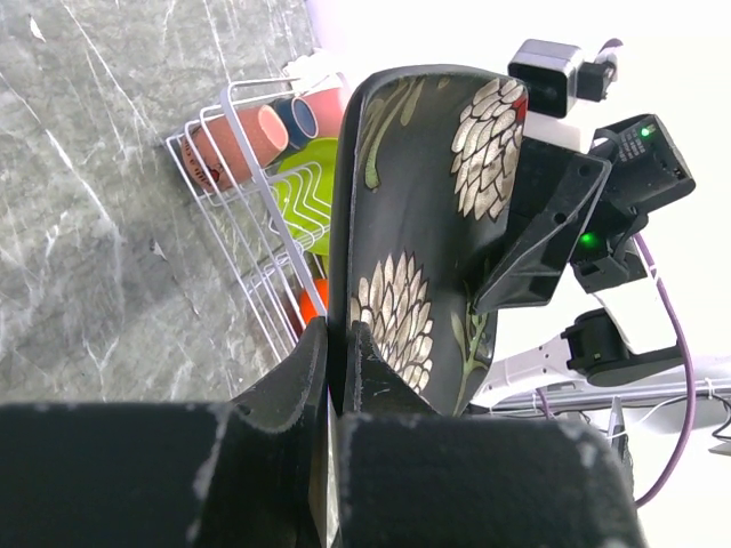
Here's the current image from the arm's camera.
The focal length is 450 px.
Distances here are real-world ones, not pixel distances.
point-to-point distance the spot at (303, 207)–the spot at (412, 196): 41.0 cm
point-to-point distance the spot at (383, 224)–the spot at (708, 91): 86.0 cm
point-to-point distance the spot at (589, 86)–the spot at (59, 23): 42.6 cm
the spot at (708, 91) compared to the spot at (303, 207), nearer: The spot at (303, 207)
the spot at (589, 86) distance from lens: 27.9 cm
